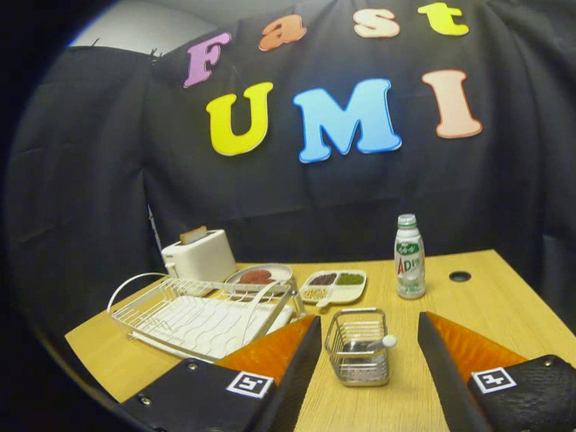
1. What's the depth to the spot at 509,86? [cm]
It's 48.2 cm away.
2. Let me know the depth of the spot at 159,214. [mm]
About 1122 mm.
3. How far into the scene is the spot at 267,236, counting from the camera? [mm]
Approximately 952 mm.
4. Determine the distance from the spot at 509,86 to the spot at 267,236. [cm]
That's roughly 109.6 cm.
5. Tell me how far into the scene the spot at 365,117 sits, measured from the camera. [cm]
That's 72.9 cm.
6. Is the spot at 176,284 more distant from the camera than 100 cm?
no
